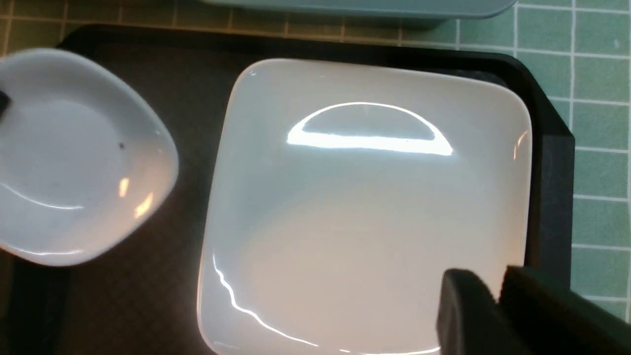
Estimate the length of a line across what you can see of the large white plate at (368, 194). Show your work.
Real size ≈ 24.1 cm
Edges: (209, 203), (525, 229)
Apparent size = √((525 − 209)² + (229 − 203)²) = 317 px
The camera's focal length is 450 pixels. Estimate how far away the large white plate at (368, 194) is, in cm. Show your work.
Depth = focal length × real size / apparent size = 450 × 24.1 / 317 = 34.2 cm
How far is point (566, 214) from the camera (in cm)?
33.1
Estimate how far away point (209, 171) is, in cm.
36.0
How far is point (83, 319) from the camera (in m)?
0.35
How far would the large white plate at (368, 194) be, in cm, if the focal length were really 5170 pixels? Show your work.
Depth = focal length × real size / apparent size = 5170 × 24.1 / 317 = 393.1 cm
